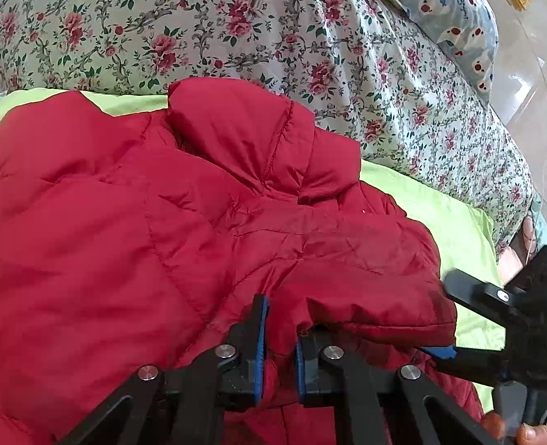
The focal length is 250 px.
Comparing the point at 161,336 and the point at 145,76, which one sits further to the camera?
the point at 145,76

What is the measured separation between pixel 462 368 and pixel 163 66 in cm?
42.9

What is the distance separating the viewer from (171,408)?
5.7 cm

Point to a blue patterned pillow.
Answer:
[454, 23]

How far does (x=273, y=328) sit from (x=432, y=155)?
1.880ft

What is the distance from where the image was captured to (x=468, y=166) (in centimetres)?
54.4

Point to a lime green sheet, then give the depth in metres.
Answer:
(446, 215), 0.495 metres

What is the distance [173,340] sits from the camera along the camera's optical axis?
0.103 m

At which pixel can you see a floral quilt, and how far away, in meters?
(249, 31), 0.253 meters

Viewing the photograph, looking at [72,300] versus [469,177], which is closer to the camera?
[72,300]

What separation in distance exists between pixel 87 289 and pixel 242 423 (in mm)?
119

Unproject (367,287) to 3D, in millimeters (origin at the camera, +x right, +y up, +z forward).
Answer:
(43, -29, 106)

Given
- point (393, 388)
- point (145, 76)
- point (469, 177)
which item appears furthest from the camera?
point (469, 177)

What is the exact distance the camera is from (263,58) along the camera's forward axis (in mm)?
288

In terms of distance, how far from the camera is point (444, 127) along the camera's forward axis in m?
0.454

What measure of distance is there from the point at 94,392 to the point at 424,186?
641 millimetres

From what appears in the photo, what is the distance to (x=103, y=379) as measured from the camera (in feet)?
0.258

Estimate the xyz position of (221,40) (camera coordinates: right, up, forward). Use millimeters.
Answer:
(-67, 233, 257)

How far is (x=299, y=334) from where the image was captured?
3.39 inches

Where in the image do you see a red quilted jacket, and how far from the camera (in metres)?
(86,256), 0.098 metres

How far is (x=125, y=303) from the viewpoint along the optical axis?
10.0 cm
